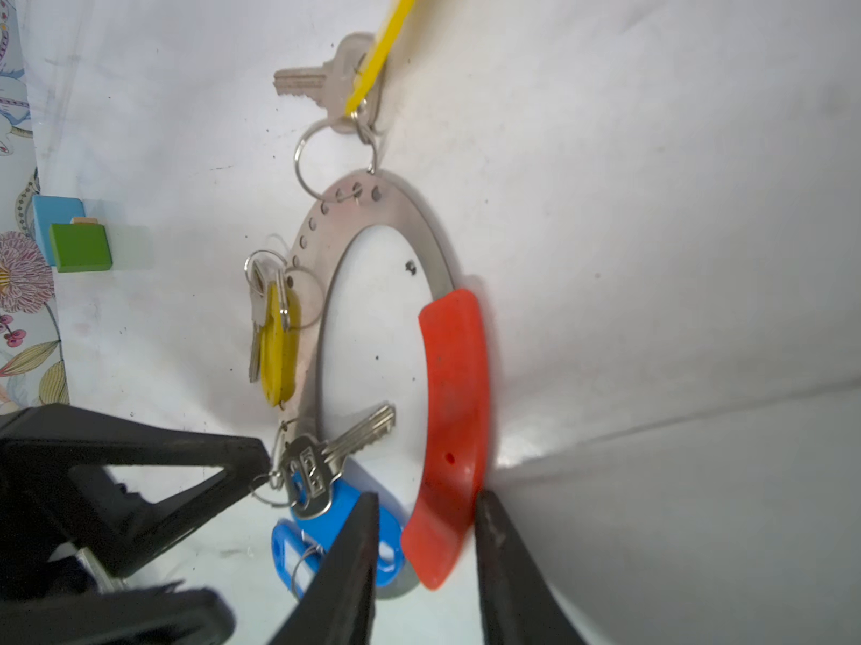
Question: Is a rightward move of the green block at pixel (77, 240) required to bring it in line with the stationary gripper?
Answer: yes

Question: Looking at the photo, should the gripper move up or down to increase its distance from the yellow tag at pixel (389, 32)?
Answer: down

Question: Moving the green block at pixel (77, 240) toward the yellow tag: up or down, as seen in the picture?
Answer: up

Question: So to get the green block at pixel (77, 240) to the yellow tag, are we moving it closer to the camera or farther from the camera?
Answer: closer

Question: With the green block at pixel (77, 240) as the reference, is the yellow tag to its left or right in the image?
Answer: right

